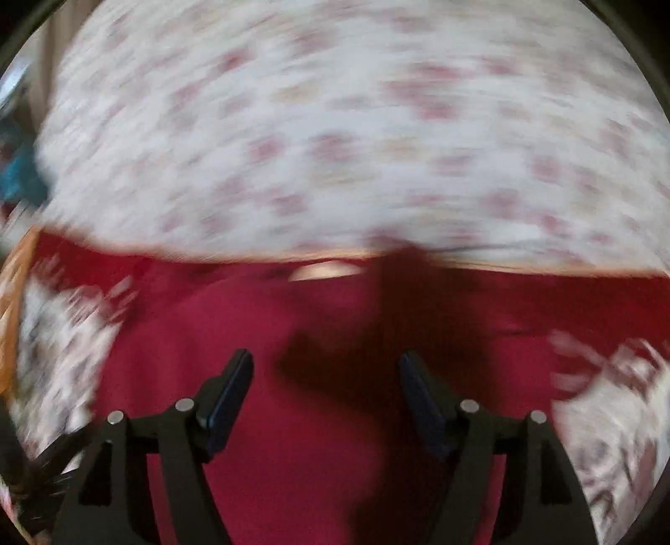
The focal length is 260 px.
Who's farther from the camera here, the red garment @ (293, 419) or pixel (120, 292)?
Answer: pixel (120, 292)
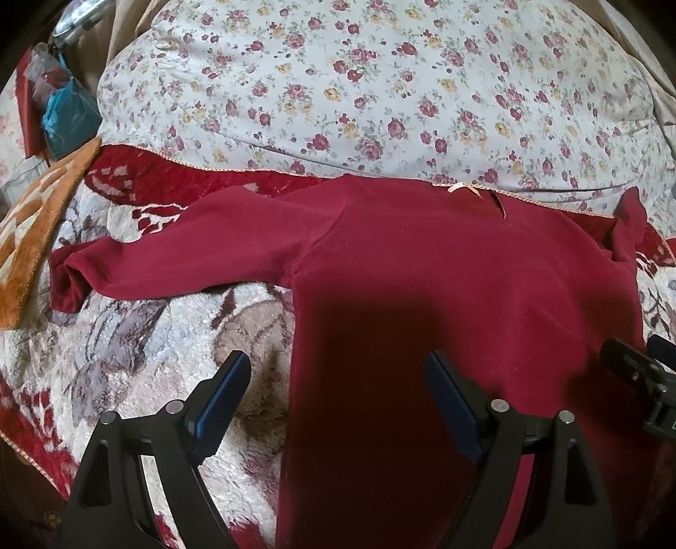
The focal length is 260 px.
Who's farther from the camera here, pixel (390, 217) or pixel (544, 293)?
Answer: pixel (390, 217)
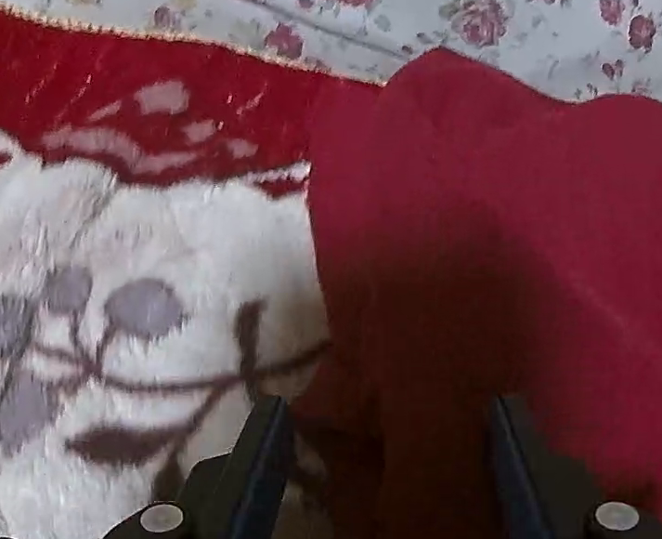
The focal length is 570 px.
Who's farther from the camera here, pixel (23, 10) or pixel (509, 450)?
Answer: pixel (23, 10)
